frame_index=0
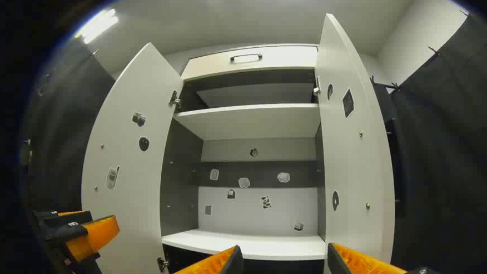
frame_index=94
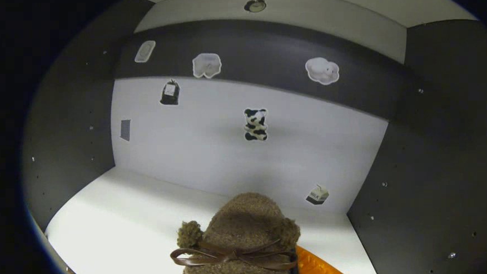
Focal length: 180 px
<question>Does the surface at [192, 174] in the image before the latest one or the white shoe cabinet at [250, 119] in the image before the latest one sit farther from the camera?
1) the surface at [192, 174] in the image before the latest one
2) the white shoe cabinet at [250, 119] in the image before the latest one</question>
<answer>1)</answer>
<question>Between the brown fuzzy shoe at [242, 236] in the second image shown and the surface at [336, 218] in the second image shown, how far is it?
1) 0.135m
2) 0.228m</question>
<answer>2)</answer>
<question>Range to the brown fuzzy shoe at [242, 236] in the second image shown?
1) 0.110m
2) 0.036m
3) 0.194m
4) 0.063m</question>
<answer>1)</answer>
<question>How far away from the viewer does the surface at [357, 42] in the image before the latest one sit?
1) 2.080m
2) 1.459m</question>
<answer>2)</answer>
